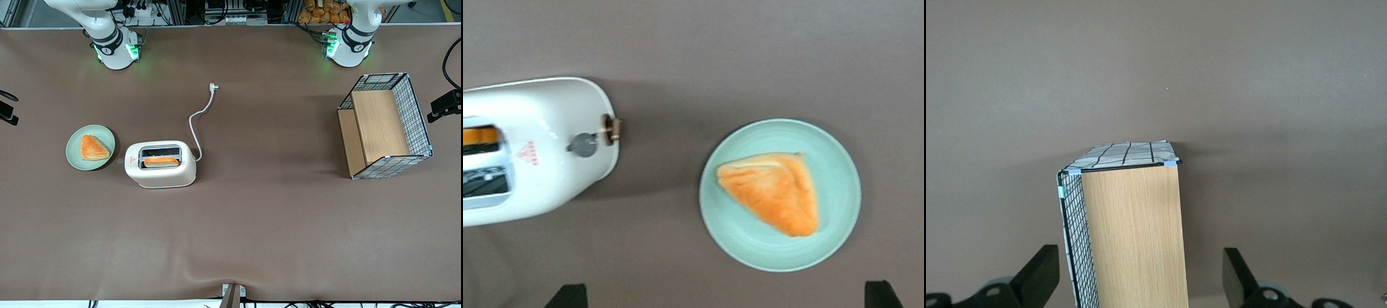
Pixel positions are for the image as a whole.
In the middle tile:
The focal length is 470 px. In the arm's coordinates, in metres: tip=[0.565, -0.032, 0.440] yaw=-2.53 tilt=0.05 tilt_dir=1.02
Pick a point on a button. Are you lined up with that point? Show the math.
Button: pixel (581, 146)
Going straight down, the gripper lands at: (768, 107)
Offset right in the picture ≈ -0.179 m
Offset up in the picture ≈ -0.016 m
Picture right, in the arm's axes = (cos(yaw), sin(yaw)) = (cos(-2.53), sin(-2.53)) = (-0.819, -0.574)
Picture up, in the arm's axes = (-sin(yaw), cos(yaw)) = (0.574, -0.819)
Move = offset right × picture right + offset up × picture up = -0.179 × (-0.819, -0.574) + (-0.016) × (0.574, -0.819) = (0.137, 0.116) m
Goal = tip + move = (0.565, -0.032) + (0.137, 0.116) = (0.702, 0.084) m
Length of the move = √(0.137² + 0.116²) = 0.180 m
Lined up (within 0.02 m)? 0.180 ≥ 0.02, so no
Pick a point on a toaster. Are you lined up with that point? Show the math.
Toaster: pixel (488, 165)
Going straight down, the gripper lands at: (768, 107)
Offset right in the picture ≈ -0.269 m
Offset up in the picture ≈ -0.032 m
Picture right, in the arm's axes = (cos(yaw), sin(yaw)) = (cos(-2.53), sin(-2.53)) = (-0.819, -0.574)
Picture up, in the arm's axes = (-sin(yaw), cos(yaw)) = (0.574, -0.819)
Move = offset right × picture right + offset up × picture up = -0.269 × (-0.819, -0.574) + (-0.032) × (0.574, -0.819) = (0.202, 0.181) m
Goal = tip + move = (0.565, -0.032) + (0.202, 0.181) = (0.767, 0.149) m
Length of the move = √(0.202² + 0.181²) = 0.271 m
Lined up (within 0.02 m)? 0.271 ≥ 0.02, so no
